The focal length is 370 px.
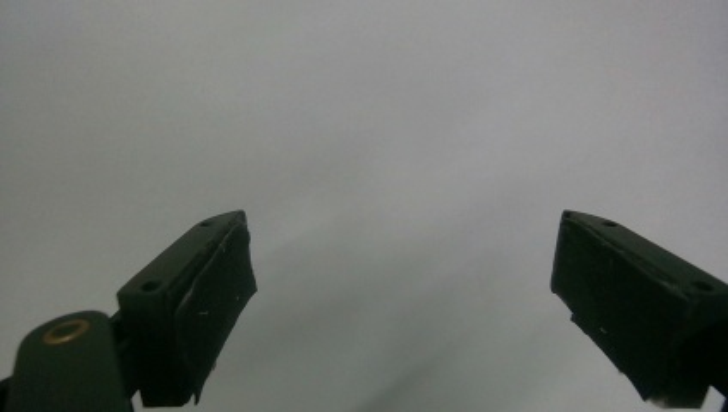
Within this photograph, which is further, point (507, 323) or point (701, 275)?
point (507, 323)

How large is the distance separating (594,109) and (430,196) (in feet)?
0.336

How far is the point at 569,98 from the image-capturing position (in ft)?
0.604

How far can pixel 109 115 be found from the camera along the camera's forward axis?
136 mm

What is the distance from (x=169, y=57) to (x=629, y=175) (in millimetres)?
220

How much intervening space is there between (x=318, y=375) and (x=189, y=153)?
3.90 inches

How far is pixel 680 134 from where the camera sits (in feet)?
0.652

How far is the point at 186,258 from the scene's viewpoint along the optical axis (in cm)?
7.3

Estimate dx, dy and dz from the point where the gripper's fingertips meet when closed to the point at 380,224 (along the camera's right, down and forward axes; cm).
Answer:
(-0.3, 0.1, 4.4)

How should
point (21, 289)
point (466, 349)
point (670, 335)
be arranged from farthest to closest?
1. point (466, 349)
2. point (21, 289)
3. point (670, 335)

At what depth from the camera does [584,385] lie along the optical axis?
0.171 metres

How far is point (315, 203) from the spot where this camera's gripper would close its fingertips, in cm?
4.9

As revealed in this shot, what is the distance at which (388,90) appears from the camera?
0.163 meters

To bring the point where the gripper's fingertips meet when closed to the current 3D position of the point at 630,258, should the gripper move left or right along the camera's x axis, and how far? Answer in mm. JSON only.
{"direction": "right", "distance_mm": 42}

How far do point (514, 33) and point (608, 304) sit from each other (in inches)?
5.84

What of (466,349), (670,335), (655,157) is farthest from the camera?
(655,157)

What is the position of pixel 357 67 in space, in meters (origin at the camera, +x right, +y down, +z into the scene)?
(-0.002, -0.059, 0.160)

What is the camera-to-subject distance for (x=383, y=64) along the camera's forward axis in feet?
0.536

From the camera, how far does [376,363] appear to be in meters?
0.151

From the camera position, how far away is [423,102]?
0.166 meters

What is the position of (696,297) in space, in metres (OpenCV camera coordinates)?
(0.055, 0.015, 0.060)

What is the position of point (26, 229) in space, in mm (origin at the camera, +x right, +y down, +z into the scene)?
(-116, 8, 127)

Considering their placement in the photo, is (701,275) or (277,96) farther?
(277,96)

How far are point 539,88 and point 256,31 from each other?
0.134 metres

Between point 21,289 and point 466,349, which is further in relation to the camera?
point 466,349

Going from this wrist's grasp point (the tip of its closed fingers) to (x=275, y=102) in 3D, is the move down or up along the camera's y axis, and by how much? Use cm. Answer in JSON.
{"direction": "up", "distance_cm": 4.9}
